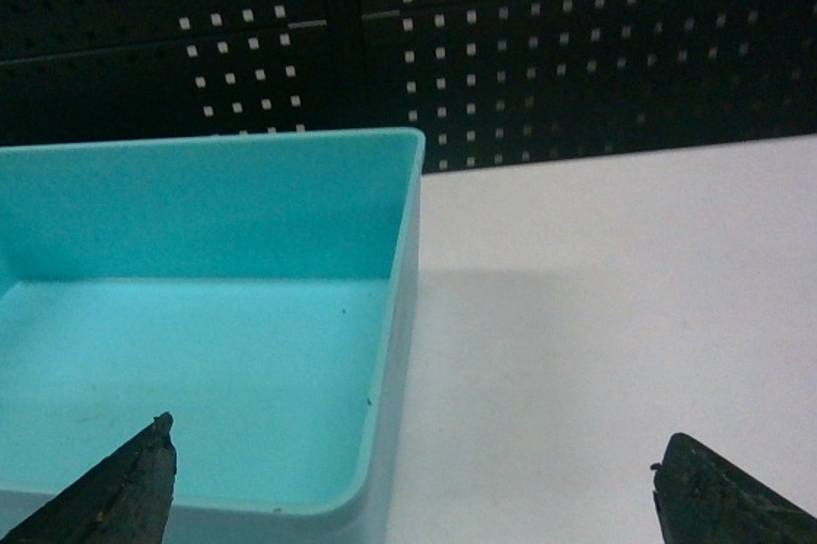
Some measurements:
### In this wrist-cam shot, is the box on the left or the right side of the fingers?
Left.

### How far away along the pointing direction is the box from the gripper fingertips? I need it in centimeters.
29.4 centimetres.

